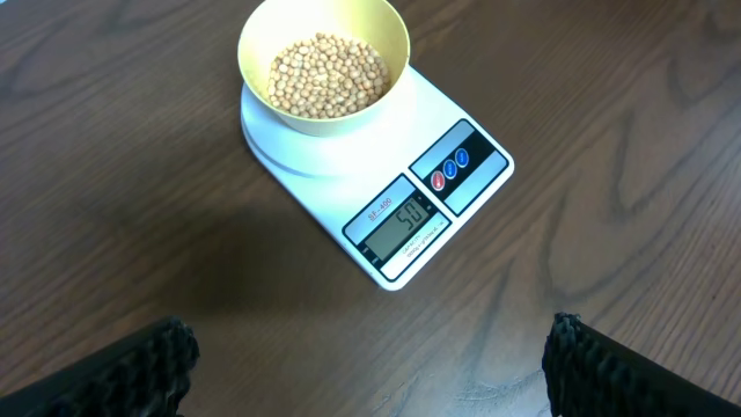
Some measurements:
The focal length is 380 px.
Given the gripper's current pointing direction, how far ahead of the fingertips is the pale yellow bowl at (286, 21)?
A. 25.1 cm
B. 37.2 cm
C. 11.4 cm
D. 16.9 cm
A.

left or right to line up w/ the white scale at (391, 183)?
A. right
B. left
A.

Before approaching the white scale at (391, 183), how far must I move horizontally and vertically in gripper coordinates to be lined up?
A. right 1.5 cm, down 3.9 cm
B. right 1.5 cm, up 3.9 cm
A.

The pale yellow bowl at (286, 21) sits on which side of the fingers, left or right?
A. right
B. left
B.

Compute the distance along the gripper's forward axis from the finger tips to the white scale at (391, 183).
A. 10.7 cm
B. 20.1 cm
B.

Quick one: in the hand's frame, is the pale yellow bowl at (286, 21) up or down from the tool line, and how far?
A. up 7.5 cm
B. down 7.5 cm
A.

